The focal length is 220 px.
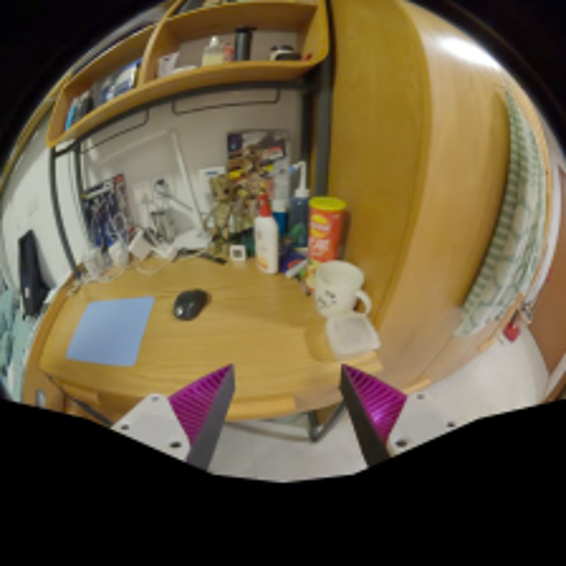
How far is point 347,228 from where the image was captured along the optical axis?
47.1 cm

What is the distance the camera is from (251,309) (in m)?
0.475

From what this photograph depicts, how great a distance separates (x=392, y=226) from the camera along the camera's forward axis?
0.306 m

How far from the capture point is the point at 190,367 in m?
0.355

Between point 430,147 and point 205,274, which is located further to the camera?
point 205,274

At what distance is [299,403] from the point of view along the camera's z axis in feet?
1.152

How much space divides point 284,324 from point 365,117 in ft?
1.439

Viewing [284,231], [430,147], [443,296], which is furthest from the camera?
[284,231]

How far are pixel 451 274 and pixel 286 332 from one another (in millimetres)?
342

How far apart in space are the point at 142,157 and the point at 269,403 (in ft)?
2.725

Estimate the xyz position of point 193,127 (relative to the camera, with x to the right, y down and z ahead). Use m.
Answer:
(-0.298, -0.512, 0.549)

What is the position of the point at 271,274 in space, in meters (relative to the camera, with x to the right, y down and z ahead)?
(-0.031, -0.021, 0.574)

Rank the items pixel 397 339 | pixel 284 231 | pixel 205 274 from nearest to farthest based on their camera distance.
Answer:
pixel 397 339
pixel 205 274
pixel 284 231

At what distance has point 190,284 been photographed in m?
0.545

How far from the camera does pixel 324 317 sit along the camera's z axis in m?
0.454

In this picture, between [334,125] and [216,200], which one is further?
[216,200]

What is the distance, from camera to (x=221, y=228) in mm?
647

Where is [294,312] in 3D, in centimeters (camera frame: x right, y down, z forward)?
(2.3, 6.3, 46.9)

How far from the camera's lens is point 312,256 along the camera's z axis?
47.0 cm

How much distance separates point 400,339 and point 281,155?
0.604 m

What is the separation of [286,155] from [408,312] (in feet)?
1.817

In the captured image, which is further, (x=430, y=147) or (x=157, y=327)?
(x=157, y=327)

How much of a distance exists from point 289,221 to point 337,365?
0.450 m
